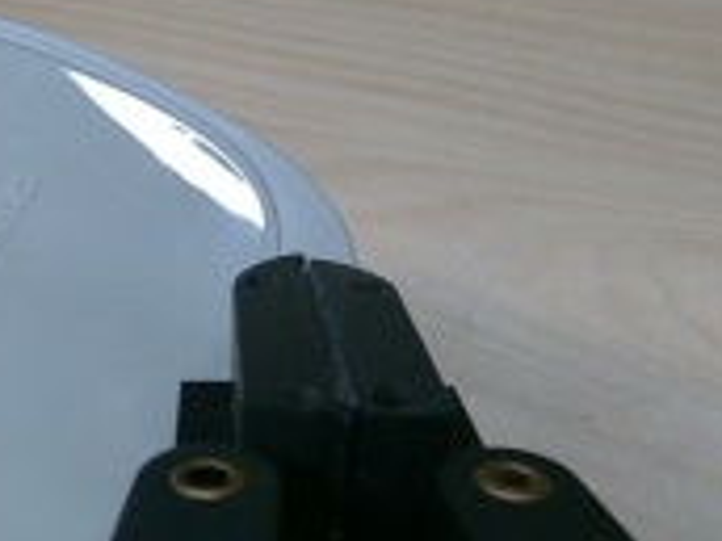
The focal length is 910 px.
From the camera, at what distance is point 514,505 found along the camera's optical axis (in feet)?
0.235

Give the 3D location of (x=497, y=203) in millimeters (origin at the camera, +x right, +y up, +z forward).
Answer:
(37, 19, 261)

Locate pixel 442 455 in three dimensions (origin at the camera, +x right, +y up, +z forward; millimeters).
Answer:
(7, -16, 80)

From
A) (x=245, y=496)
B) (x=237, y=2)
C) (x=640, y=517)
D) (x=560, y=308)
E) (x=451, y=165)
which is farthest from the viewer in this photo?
(x=237, y=2)

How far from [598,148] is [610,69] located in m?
0.029

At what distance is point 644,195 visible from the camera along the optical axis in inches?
10.04

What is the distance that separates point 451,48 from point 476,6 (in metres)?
0.019

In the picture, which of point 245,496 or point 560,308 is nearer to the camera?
point 245,496

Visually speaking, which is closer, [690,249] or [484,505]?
[484,505]

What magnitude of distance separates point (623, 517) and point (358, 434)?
0.492ft

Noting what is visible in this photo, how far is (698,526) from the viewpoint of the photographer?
0.685ft

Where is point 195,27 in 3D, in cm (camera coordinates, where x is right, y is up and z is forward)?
(-5.9, 8.7, 32.0)

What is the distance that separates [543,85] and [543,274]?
0.065 meters

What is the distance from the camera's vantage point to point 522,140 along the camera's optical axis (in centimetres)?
27.1

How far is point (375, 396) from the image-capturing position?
0.271ft

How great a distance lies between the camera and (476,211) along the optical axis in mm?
260

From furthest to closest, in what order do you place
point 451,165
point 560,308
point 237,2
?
point 237,2
point 451,165
point 560,308

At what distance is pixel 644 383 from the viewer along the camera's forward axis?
0.747 feet

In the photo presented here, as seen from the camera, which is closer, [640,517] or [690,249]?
[640,517]

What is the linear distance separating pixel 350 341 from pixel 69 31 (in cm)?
28.0

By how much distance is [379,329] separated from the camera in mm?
95

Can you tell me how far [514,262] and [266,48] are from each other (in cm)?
11.8

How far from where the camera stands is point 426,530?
78mm
